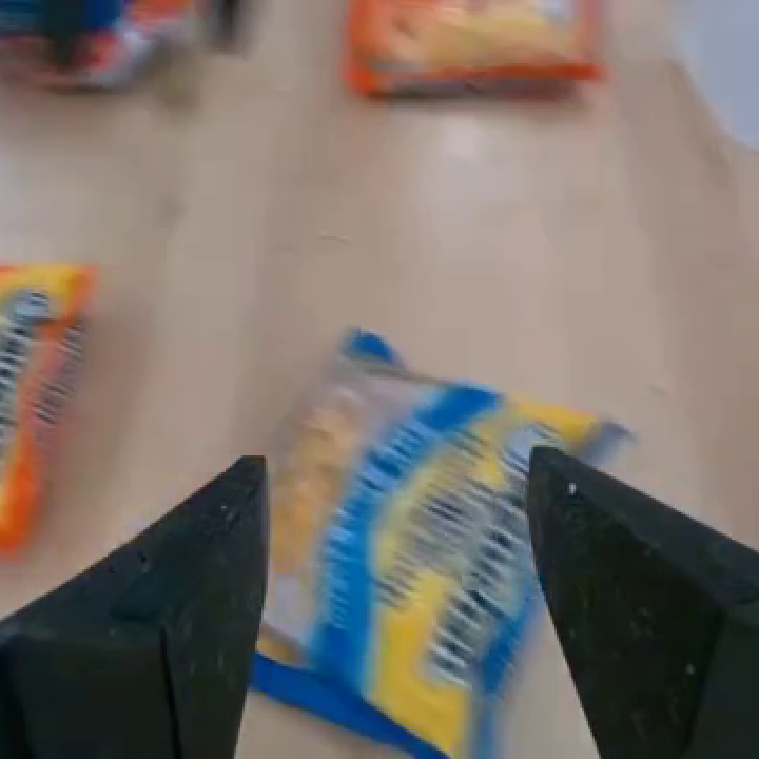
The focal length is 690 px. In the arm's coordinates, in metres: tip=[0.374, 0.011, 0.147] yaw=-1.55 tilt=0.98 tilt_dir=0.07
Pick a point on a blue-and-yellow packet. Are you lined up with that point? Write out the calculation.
Blue-and-yellow packet: pixel (403, 599)
Going straight down, the gripper lands at: (392, 667)
Error right in the picture ≈ 0.003 m
Error up in the picture ≈ 0.020 m
Picture right, in the arm's axes = (cos(yaw), sin(yaw)) = (cos(-1.55), sin(-1.55)) = (0.021, -1.000)
Picture up, in the arm's axes = (-sin(yaw), cos(yaw)) = (1.000, 0.021)
Move = error right * picture right + error up * picture up = 0.003 * (0.021, -1.000) + 0.020 * (1.000, 0.021) = (0.020, -0.003) m
Goal = tip + move = (0.374, 0.011) + (0.020, -0.003) = (0.394, 0.008) m
Distance to move = sqrt(0.020^2 + (-0.003)^2) = 0.02022 m
Lined up (within 0.02 m)? 0.02022 >= 0.02, so no
